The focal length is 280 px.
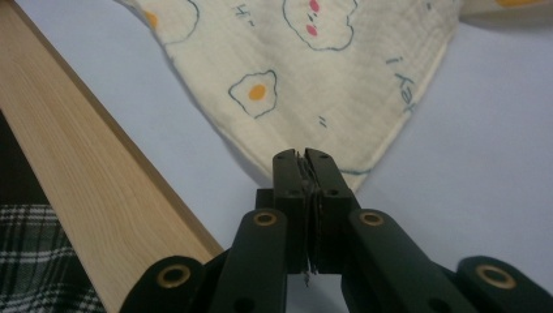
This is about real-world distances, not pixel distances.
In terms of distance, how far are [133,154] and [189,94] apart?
0.155 ft

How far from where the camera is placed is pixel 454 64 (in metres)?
0.164

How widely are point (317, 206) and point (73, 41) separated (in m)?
0.217

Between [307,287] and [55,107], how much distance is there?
7.17 inches

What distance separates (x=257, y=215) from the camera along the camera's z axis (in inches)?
2.90

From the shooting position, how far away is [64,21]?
0.210m

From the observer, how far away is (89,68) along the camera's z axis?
18.5 centimetres

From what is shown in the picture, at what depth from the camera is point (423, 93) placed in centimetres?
15.7

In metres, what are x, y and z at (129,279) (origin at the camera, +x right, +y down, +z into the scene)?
(-0.065, 0.054, 0.125)

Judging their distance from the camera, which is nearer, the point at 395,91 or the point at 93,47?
the point at 395,91

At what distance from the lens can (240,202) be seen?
126 millimetres

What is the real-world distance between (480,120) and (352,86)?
0.069 metres

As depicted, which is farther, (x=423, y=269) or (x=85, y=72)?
(x=85, y=72)

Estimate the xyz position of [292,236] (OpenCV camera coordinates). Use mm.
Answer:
(5, 22, 80)

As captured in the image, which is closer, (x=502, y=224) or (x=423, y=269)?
(x=423, y=269)

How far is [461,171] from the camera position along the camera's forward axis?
13.7 centimetres

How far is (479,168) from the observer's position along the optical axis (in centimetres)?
13.7

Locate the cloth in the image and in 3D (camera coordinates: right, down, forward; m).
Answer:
(299, 72), at (0.014, -0.049, 0.164)
